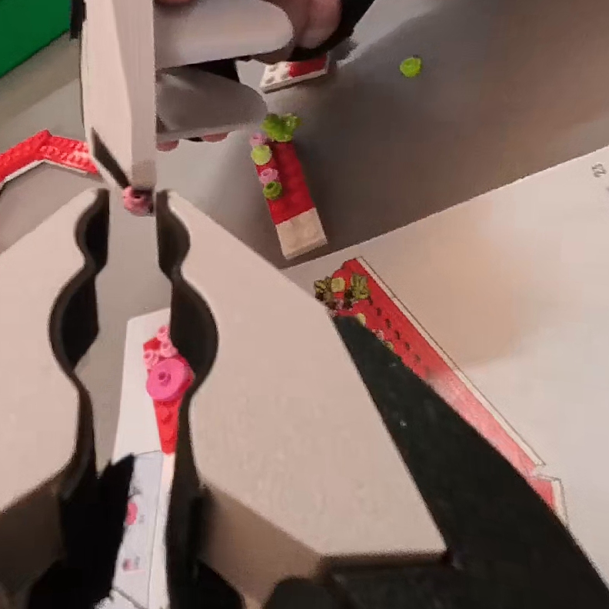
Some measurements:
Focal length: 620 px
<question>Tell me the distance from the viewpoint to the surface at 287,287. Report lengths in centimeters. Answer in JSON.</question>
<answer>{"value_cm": 10.5}</answer>
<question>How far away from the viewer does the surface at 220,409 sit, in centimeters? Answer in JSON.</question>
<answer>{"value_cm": 8.1}</answer>
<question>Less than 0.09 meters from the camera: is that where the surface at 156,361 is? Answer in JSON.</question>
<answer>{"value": false}</answer>
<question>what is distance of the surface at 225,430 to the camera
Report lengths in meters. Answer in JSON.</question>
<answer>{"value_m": 0.078}</answer>
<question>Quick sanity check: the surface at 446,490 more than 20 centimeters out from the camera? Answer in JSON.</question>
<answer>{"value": false}</answer>
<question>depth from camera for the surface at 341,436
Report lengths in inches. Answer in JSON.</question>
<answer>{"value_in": 3.2}</answer>
